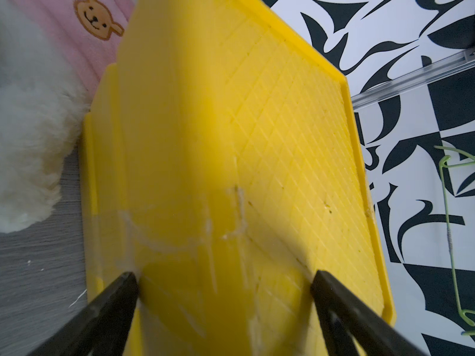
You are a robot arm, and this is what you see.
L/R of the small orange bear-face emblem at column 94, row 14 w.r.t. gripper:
left
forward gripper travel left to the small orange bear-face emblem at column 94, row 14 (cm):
15.8
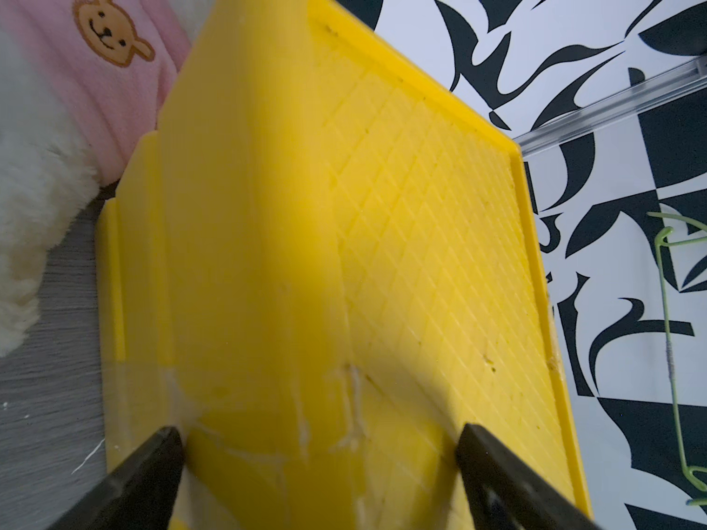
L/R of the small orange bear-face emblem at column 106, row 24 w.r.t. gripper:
left
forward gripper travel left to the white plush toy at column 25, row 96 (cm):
11.0
